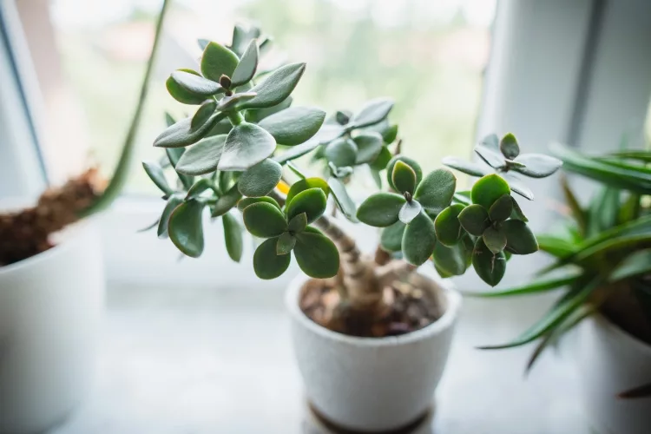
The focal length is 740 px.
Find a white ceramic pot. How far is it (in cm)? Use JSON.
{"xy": [371, 369], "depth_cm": 52.5}
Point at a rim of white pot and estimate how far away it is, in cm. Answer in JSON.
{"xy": [373, 341], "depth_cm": 52.0}
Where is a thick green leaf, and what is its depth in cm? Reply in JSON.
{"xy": [185, 133], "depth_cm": 41.9}
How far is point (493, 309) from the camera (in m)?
0.77
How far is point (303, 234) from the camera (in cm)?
43.5
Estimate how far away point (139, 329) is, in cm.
73.7
